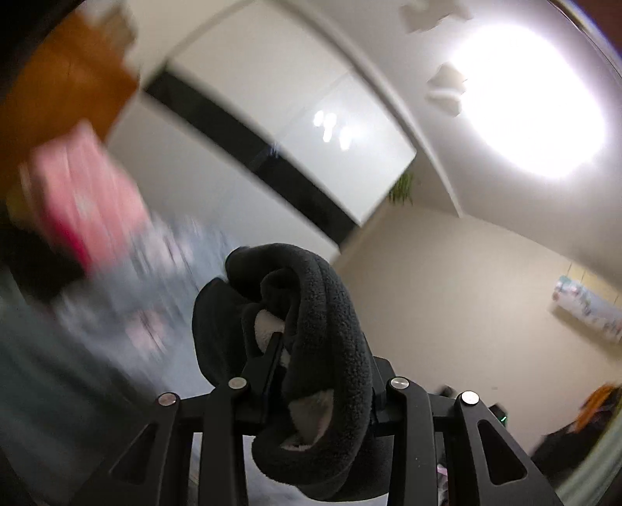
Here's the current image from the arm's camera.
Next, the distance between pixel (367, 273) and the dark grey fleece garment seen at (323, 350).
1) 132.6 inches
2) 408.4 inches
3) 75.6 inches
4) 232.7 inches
1
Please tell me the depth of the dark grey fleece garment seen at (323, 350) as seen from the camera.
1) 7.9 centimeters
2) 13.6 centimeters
1
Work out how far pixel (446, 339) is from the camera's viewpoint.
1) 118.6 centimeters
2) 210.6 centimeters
2
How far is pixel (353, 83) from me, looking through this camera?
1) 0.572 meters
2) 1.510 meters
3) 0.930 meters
2
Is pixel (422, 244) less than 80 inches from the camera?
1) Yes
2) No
2
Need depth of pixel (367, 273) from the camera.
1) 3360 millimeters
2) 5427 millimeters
1
